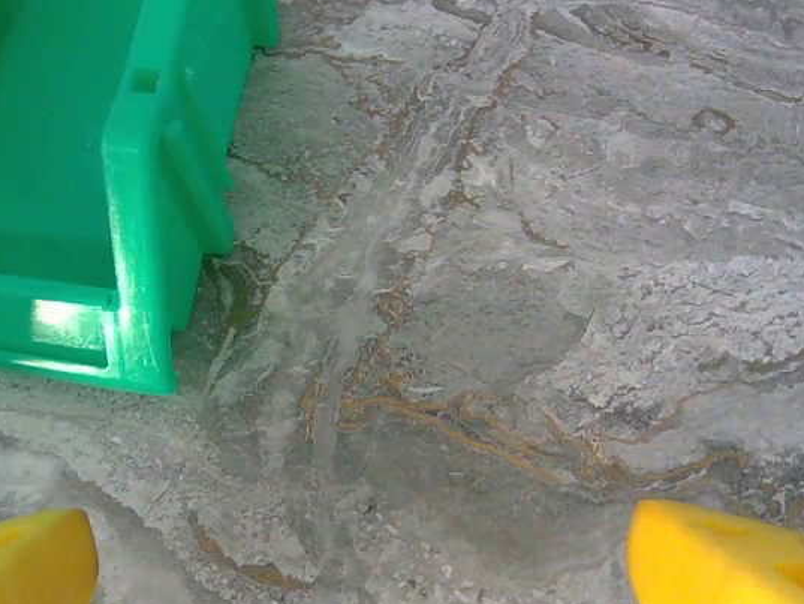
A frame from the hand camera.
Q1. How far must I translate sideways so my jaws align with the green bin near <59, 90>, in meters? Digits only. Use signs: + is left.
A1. 0.113

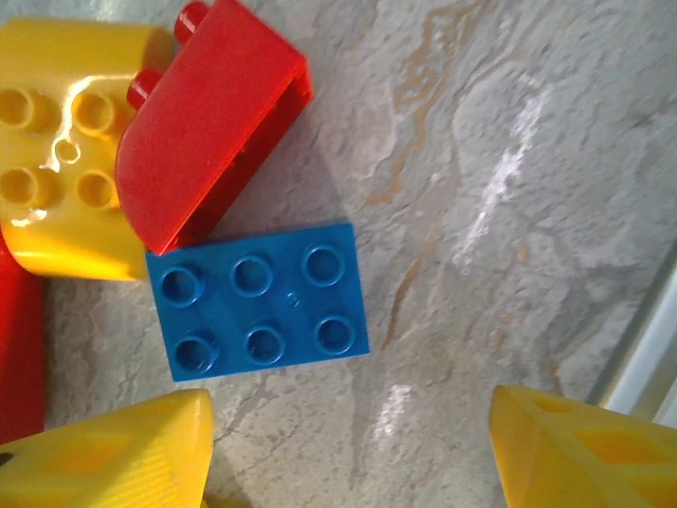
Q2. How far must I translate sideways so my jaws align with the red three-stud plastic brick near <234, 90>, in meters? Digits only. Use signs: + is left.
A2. 0.022

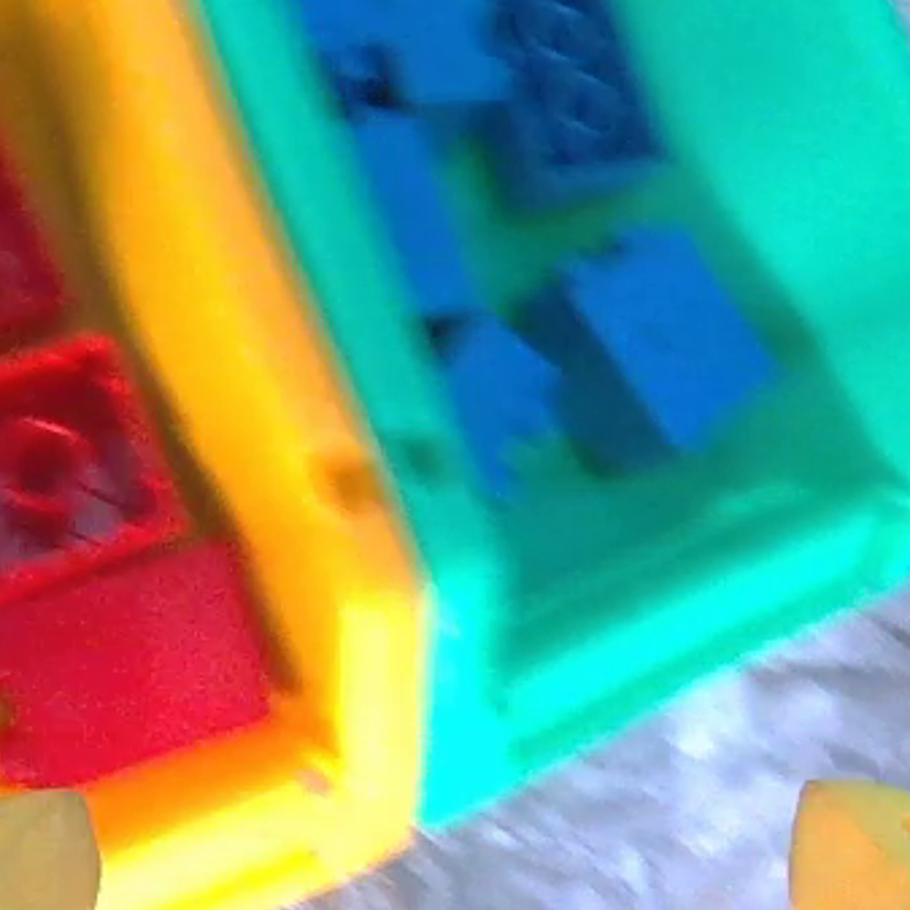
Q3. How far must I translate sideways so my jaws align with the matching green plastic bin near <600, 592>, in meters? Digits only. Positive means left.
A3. -0.029

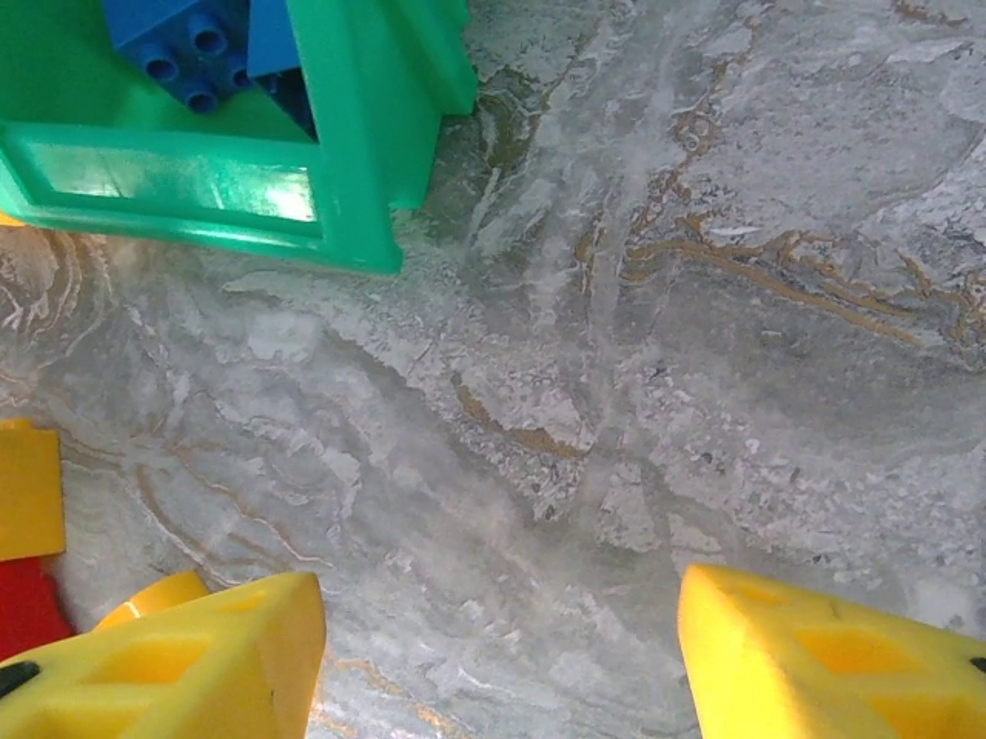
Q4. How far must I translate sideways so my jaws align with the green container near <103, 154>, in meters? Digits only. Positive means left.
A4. 0.095

